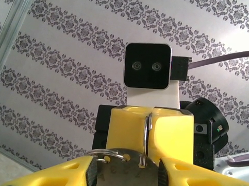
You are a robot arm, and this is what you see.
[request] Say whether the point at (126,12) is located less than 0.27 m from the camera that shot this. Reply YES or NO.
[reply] NO
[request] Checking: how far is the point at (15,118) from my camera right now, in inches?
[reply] Roughly 28.9 in from the viewpoint.
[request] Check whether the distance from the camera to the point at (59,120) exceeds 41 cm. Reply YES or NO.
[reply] YES
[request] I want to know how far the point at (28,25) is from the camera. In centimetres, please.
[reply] About 70.1 cm from the camera.
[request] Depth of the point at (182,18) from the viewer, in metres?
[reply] Maybe 0.648 m.
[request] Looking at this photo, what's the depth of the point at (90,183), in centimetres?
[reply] About 8.2 cm from the camera.
